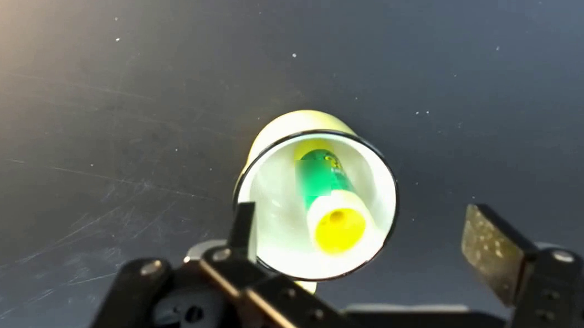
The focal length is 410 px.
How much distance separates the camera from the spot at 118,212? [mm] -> 319
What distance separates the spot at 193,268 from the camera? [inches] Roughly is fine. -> 5
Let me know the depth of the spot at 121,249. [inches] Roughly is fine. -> 13
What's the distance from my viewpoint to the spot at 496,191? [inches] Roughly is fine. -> 13
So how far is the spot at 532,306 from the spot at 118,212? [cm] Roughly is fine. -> 30
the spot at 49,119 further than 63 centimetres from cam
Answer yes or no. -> No
